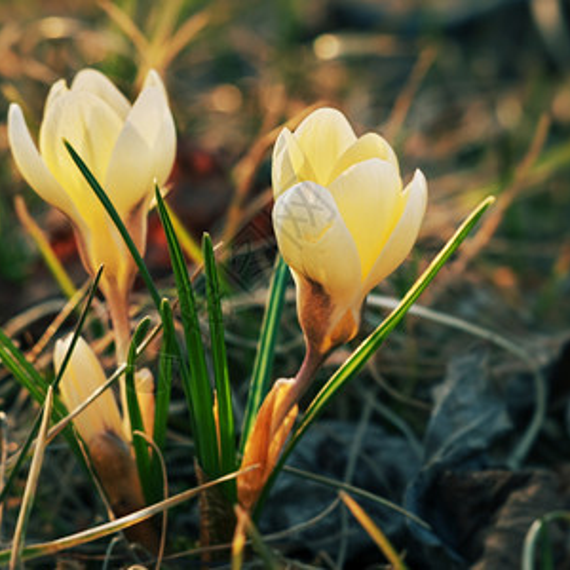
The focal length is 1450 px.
Distance, the white crocus flower located at [113, 164] to the yellow crocus flower located at [341, 221] in inches? 2.0 inches
Distance, the spot at pixel [113, 485] to the flower petal located at [141, 151] in inches? 2.9 inches
Distance, the spot at pixel [373, 477] to the spot at pixel [90, 411] in inches? 3.6 inches
Which is farther out, the spot at pixel [113, 485] or the yellow crocus flower located at [341, 221]? the spot at pixel [113, 485]
Give me the range from the camera to the white crocus flower located at [113, 164]. I need it in inches. 11.3 inches
From the camera's point of view, is the flower petal located at [141, 151] or the spot at pixel [373, 477] farther away? the spot at pixel [373, 477]
What distance is the spot at pixel [57, 145] from the camera at in inches? 11.5 inches
